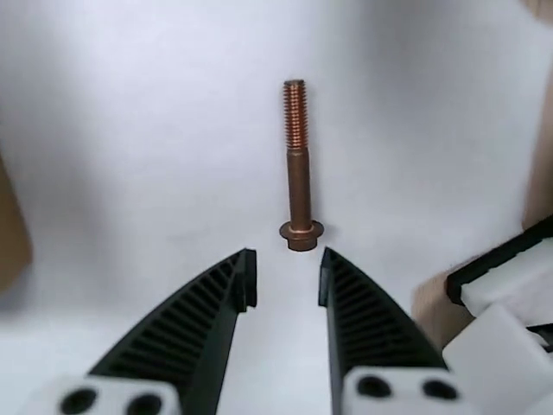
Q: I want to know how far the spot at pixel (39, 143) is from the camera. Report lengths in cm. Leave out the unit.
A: 17.0
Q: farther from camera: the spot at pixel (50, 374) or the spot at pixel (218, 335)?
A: spot at pixel (50, 374)
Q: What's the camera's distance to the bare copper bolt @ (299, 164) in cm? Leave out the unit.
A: 16.5
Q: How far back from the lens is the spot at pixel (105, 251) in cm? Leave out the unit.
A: 19.5
